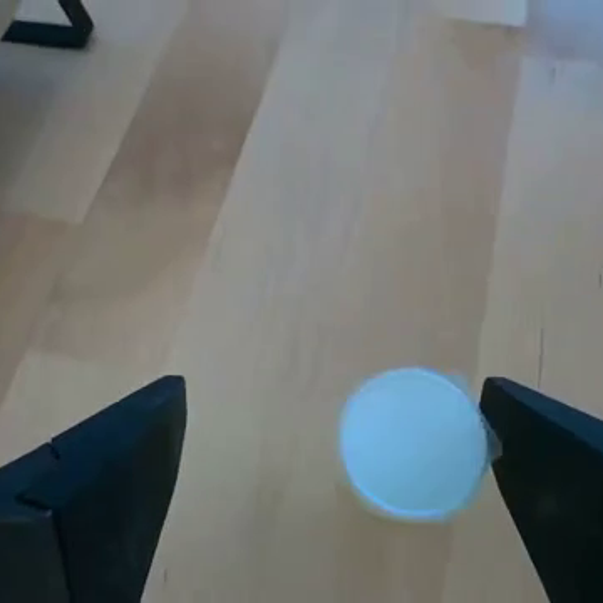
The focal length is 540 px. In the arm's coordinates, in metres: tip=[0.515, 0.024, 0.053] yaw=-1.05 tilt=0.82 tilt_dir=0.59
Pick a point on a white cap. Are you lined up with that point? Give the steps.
White cap: at (411, 426)
Spot straight below the gripper: (333, 454)
Gap right in the picture ≈ 0.014 m
Gap up in the picture ≈ -0.008 m (measured in the arm's xy plane; from this camera angle, the point appears above the landing spot)
Picture right, in the arm's axes = (cos(yaw), sin(yaw)) = (cos(-1.05), sin(-1.05)) = (0.498, -0.867)
Picture up, in the arm's axes = (-sin(yaw), cos(yaw)) = (0.867, 0.498)
Move = gap right × picture right + gap up × picture up = 0.014 × (0.498, -0.867) + (-0.008) × (0.867, 0.498) = (0.000, -0.016) m
Target = tip + move = (0.515, 0.024) + (0.000, -0.016) = (0.515, 0.008) m
Distance to move = √(0.000² + (-0.016)²) = 0.016 m
Lined up (within 0.02 m)? 0.016 < 0.02, so yes
